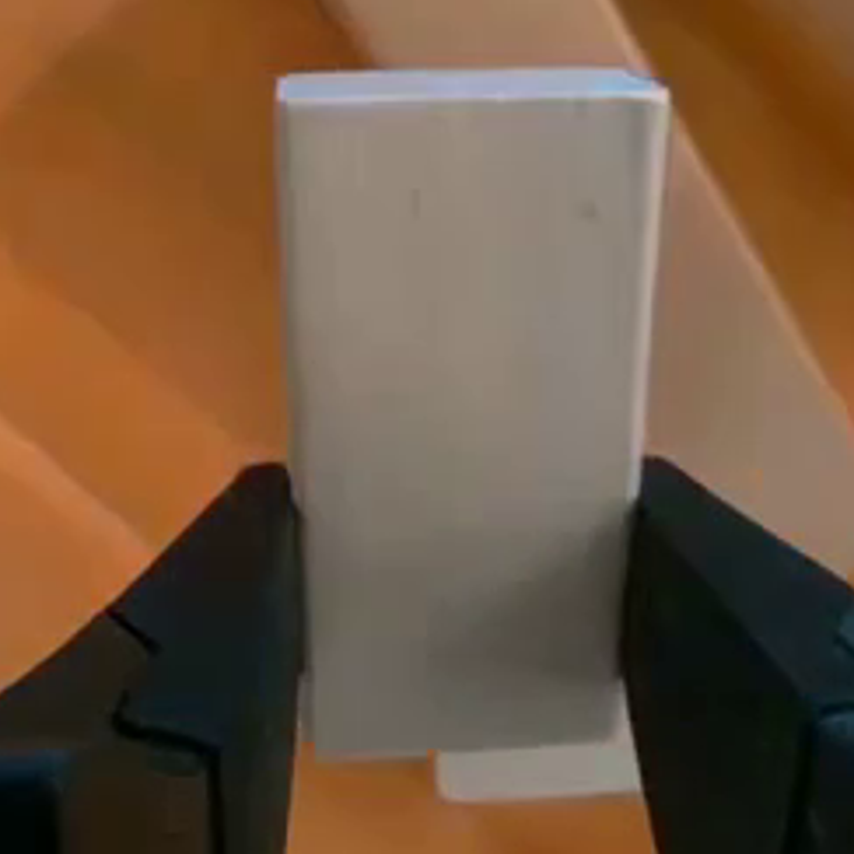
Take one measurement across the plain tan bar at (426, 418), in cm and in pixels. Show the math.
Physical size ≈ 2.9 cm
Opposite edges: (292, 418), (645, 418)
Size in the image = 645 - 292 = 353 px
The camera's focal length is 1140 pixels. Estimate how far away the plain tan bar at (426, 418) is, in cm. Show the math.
Depth = focal length · physical size / size in the image = 1140 · 2.9 / 353 = 9.4 cm
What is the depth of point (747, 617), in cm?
7.3
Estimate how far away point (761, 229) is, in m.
0.164
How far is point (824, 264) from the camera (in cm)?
16.6
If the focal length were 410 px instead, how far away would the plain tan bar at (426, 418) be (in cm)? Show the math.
Depth = focal length · physical size / size in the image = 410 · 2.9 / 353 = 3.4 cm
